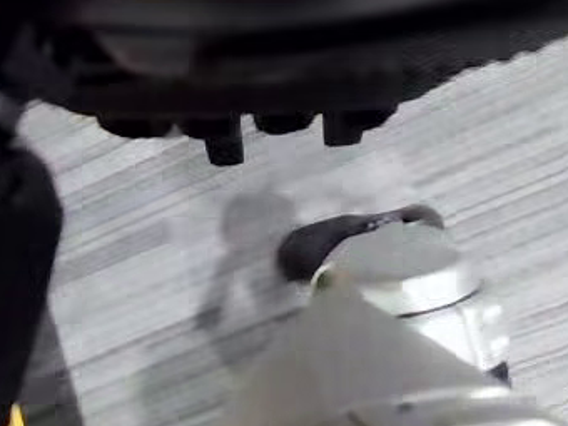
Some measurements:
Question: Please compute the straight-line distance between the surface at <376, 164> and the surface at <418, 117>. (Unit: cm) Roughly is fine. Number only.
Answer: 7

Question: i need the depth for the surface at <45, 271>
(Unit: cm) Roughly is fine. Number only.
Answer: 6

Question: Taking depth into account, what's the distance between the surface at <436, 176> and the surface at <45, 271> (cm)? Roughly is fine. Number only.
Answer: 60

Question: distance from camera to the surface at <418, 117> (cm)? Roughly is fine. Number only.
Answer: 63

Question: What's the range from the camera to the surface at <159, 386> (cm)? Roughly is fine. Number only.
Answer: 64

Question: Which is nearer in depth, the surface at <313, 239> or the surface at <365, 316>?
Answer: surface at <365, 316>

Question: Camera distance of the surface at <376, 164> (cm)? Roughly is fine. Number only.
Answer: 63

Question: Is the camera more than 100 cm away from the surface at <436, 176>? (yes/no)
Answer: no

